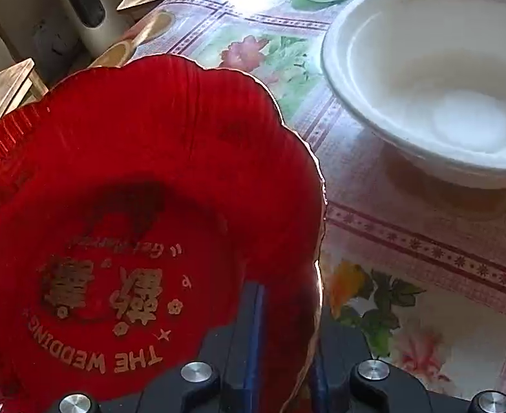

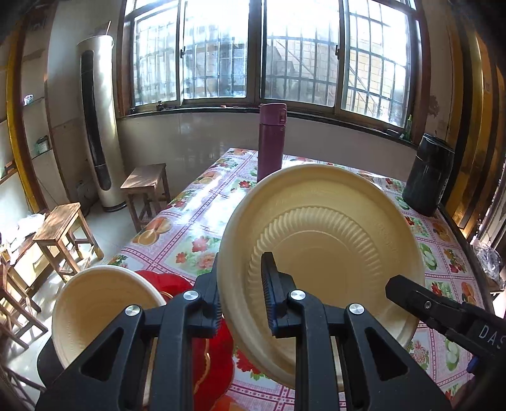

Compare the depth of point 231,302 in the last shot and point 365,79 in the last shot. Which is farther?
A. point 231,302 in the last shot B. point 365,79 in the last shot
B.
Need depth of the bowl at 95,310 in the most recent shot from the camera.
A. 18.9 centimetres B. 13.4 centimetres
B.
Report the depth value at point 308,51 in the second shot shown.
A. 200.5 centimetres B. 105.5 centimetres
B.
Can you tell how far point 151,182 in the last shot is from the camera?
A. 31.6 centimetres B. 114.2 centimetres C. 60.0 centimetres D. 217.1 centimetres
B.
